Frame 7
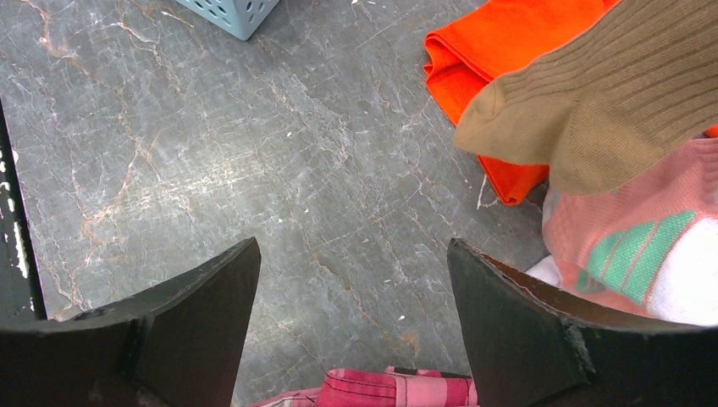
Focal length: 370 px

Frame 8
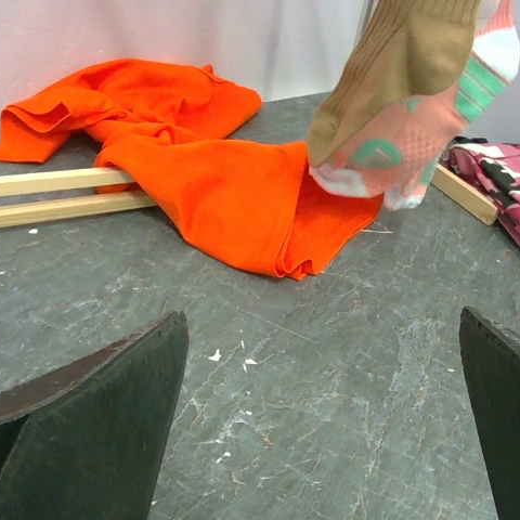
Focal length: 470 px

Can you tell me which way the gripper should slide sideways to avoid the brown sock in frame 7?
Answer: left
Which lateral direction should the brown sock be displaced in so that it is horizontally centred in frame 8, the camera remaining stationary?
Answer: left
